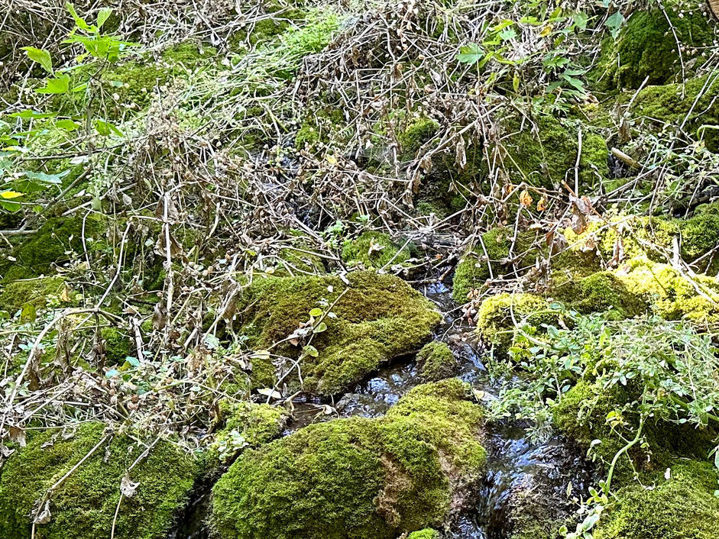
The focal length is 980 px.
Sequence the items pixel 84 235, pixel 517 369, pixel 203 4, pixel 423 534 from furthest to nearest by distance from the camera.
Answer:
pixel 203 4
pixel 84 235
pixel 517 369
pixel 423 534

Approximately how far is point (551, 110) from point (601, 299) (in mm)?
1941

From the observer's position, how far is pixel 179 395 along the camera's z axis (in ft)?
14.9

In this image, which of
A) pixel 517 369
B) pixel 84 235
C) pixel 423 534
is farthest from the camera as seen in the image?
pixel 84 235

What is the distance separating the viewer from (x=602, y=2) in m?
6.10

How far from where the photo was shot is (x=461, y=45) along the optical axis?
6.16 meters

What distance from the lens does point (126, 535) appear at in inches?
161

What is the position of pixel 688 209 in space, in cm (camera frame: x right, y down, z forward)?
(191, -35, 559)

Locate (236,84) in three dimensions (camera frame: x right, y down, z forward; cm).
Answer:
(-76, -116, 645)

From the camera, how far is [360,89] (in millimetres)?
6505

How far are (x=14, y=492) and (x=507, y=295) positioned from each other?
2439 mm

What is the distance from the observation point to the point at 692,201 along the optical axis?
559cm

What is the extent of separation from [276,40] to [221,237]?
1.88 metres

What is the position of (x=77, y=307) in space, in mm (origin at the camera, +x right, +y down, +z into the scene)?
(-1384, 198, 5059)

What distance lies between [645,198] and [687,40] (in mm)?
1601

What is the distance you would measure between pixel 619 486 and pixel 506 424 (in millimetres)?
670

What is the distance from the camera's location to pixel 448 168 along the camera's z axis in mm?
6225

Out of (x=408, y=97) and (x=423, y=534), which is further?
(x=408, y=97)

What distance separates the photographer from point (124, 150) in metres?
5.96

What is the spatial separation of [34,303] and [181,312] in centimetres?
95

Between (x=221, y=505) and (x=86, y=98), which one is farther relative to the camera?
(x=86, y=98)

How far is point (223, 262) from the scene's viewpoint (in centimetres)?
552
